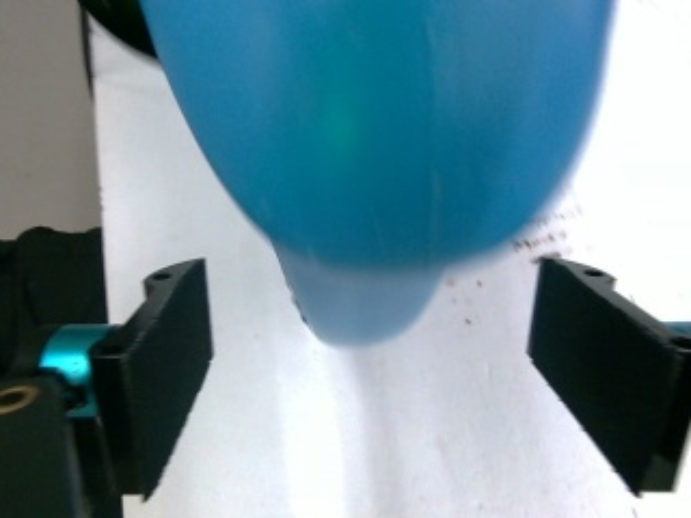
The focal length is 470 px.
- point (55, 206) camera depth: 881 millimeters.
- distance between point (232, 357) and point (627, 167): 239 millimeters.
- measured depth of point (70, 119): 938 millimeters.
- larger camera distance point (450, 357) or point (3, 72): Point (3, 72).
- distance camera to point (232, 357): 235 millimeters.
